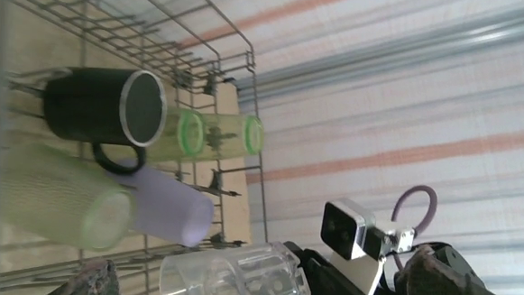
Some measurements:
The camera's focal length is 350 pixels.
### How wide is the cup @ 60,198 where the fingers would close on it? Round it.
0.07 metres

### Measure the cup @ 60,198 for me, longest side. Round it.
0.12 metres

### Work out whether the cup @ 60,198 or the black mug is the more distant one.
the black mug

